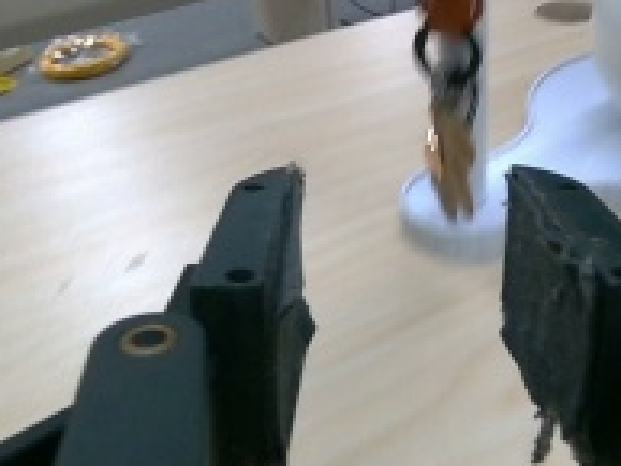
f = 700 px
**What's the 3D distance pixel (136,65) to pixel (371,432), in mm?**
Approx. 2096 mm

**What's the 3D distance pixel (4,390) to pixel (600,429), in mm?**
Approx. 249 mm

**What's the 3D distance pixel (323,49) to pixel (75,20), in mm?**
Approx. 1205 mm

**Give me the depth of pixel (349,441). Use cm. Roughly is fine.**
Approx. 24 cm

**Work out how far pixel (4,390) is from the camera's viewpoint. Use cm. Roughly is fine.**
Approx. 28 cm

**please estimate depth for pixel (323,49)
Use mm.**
Approx. 505 mm

